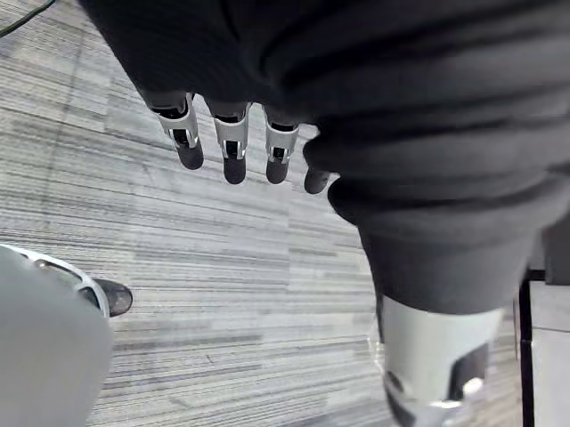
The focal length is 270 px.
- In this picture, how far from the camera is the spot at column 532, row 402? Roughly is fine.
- Depth: 51 inches.
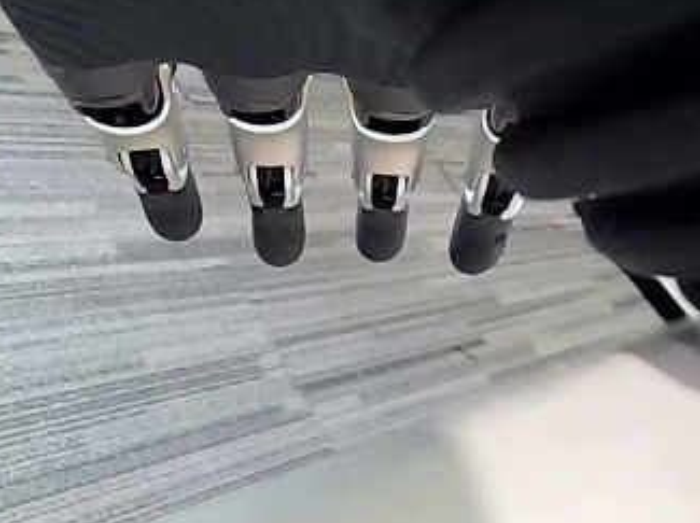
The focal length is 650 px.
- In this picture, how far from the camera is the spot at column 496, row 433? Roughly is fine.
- Depth: 3 inches.
